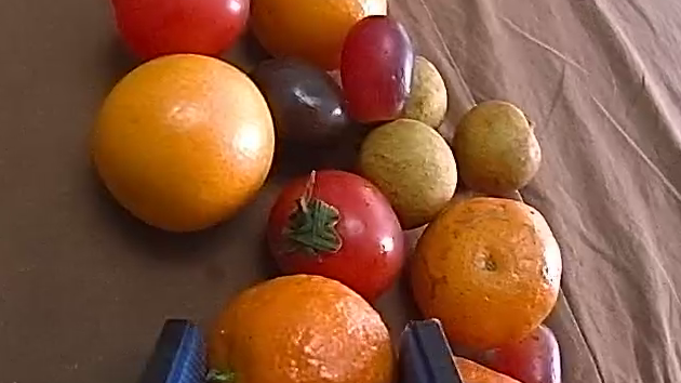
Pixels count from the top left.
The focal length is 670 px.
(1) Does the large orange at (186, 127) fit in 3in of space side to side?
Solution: Yes
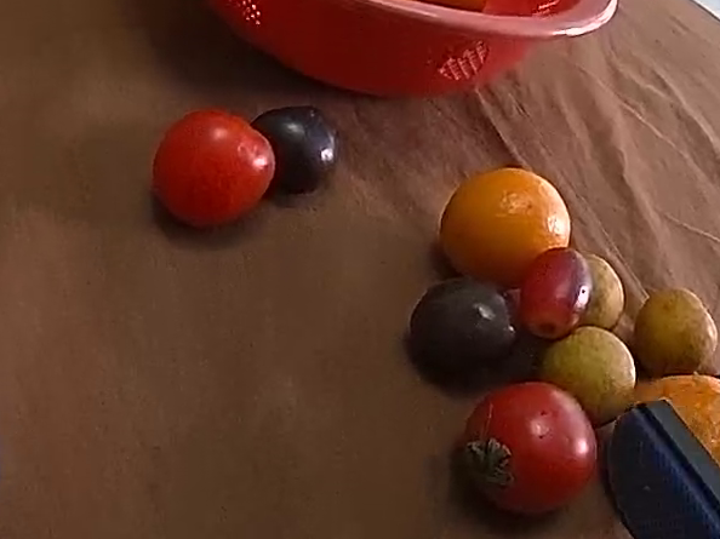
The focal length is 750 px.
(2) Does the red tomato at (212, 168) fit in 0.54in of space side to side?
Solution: No
